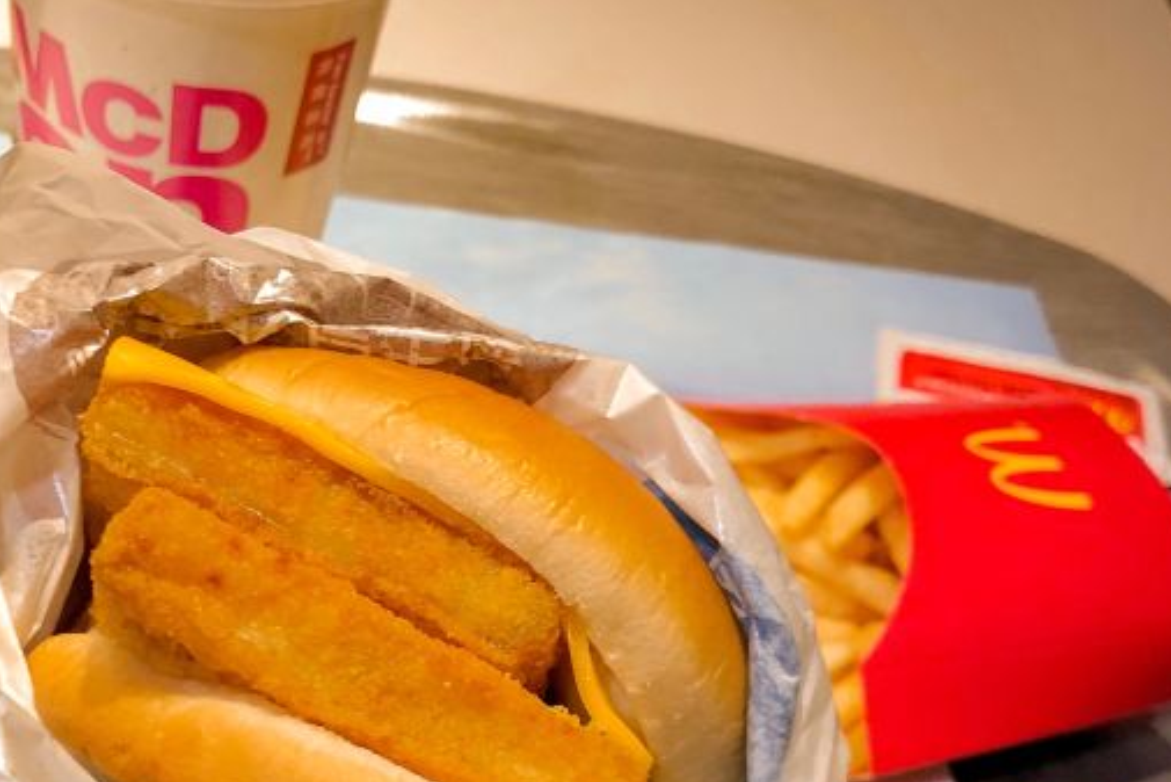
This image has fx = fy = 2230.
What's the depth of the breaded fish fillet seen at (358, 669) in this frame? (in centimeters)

30.9 cm

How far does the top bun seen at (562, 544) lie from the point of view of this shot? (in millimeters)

320 mm

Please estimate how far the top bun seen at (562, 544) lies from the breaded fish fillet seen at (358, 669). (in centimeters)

3.6 cm

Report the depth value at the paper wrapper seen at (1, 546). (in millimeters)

344 mm

